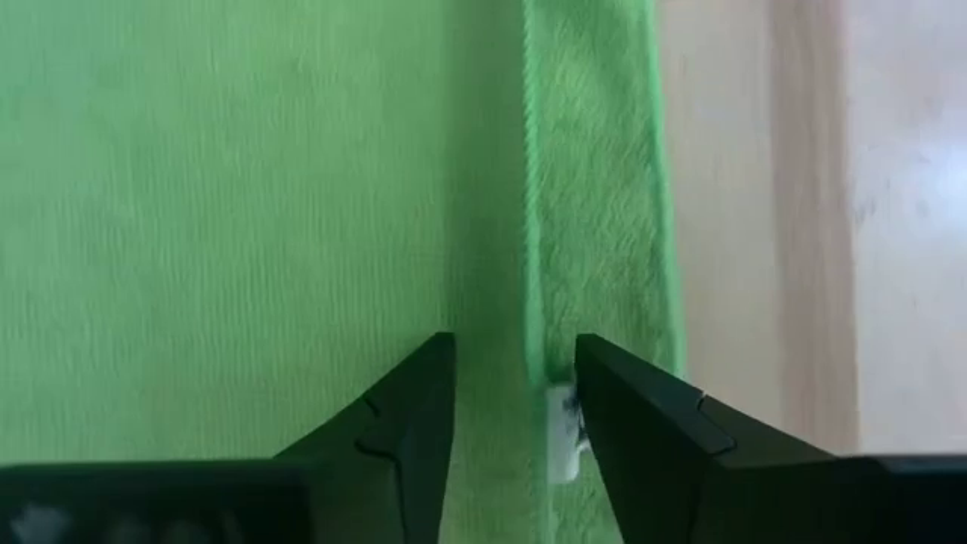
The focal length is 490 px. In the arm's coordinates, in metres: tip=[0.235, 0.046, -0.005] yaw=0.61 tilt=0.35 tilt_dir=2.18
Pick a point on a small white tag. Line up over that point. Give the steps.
Small white tag: pixel (562, 431)
Where the gripper would land: (529, 354)
Error right in the image ≈ 0.007 m
Error up in the image ≈ -0.017 m
Image right, in the arm's axes = (cos(yaw), sin(yaw)) = (cos(0.61), sin(0.61)) = (0.820, 0.573)
Image up, in the arm's axes = (-sin(yaw), cos(yaw)) = (-0.573, 0.820)
Move = error right × image right + error up × image up = 0.007 × (0.820, 0.573) + (-0.017) × (-0.573, 0.820) = (0.015, -0.010) m
Target = tip + move = (0.235, 0.046) + (0.015, -0.010) = (0.250, 0.036) m
Length of the move = √(0.015² + (-0.010)²) = 0.018 m
Lined up to begin with (within 0.02 m)? 0.018 < 0.02, so yes
